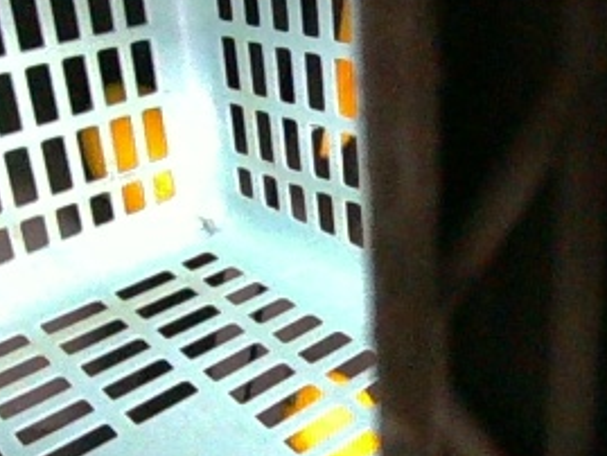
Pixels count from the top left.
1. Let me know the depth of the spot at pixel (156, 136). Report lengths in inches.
14.5 in, roughly.
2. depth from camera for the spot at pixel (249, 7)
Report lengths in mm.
Somewhere near 320 mm.
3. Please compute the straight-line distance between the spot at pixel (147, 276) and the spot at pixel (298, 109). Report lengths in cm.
Looks like 10.1 cm.
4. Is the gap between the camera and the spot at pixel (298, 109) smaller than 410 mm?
yes
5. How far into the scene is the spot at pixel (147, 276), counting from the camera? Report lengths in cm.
37.5 cm.
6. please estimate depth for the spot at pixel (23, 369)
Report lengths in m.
0.387 m from the camera.
